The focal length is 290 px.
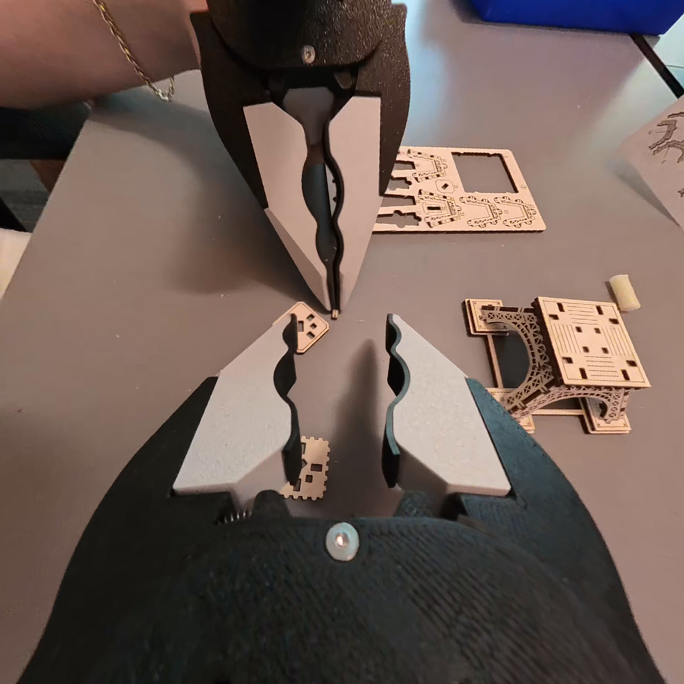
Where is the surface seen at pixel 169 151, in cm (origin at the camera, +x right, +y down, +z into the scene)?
(-12.8, -14.1, 21.3)

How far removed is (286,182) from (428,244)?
11.2cm

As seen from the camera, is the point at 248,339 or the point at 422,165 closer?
the point at 248,339

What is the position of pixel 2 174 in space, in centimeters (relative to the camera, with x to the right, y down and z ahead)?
(-127.4, -63.0, 107.6)

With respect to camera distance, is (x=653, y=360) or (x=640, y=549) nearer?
(x=640, y=549)

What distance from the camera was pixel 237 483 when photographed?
6.2cm

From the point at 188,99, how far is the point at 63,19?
0.249 feet

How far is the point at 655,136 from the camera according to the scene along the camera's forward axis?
232 mm

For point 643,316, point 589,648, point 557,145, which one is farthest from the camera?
point 557,145

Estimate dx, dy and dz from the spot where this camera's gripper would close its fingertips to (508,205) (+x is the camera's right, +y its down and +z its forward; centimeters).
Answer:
(13.1, -9.3, 7.3)

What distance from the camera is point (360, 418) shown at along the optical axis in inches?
6.10

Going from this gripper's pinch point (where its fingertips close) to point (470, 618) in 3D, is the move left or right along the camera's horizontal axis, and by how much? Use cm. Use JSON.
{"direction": "right", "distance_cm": 1.9}

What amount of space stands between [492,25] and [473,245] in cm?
34.9

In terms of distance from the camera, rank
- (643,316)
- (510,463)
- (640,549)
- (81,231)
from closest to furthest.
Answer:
(510,463) < (640,549) < (81,231) < (643,316)

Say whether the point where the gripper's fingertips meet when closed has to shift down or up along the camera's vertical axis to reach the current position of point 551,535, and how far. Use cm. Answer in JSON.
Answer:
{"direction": "down", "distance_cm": 5.1}

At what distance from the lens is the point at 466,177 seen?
237 millimetres

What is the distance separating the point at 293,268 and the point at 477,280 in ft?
0.414

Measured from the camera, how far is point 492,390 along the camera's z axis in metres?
0.163

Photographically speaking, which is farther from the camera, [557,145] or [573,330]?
[557,145]

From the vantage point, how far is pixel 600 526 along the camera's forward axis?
0.146 m

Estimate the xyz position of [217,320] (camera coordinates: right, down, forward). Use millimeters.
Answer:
(-73, -13, 167)

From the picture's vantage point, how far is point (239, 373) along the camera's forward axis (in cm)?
9.3

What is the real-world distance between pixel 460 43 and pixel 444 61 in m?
0.049

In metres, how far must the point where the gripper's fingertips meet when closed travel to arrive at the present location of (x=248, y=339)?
0.057

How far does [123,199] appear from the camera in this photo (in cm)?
19.2

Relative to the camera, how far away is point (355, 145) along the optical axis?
5.39 inches
